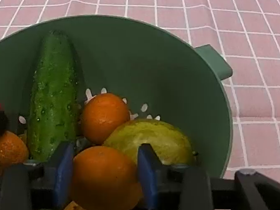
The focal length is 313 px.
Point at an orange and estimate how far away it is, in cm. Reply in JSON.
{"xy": [105, 179], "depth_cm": 13.9}
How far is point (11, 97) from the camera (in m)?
0.254
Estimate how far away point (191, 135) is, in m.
0.218
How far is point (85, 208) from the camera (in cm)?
14.8
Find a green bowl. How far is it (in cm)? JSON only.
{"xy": [152, 42], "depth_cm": 24.4}
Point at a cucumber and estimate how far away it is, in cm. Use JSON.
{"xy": [54, 97], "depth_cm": 22.2}
